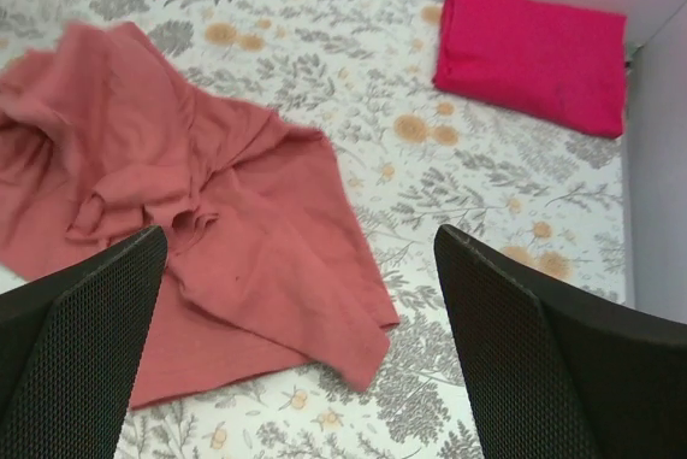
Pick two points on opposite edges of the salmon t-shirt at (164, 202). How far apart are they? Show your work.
Physical span ≈ 40.8 cm
Edges: (27, 53), (310, 362)
Span in pixels = √((310 - 27)² + (362 - 53)²) = 419 px
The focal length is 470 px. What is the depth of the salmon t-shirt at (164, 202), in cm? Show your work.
Distance = focal length × physical span / span in pixels = 470 × 40.8 / 419 = 45.8 cm
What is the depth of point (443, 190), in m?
0.50
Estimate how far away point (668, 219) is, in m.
0.48
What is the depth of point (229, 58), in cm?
57.2
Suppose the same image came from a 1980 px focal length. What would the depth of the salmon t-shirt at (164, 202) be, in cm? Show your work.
Distance = focal length × physical span / span in pixels = 1980 × 40.8 / 419 = 192.8 cm
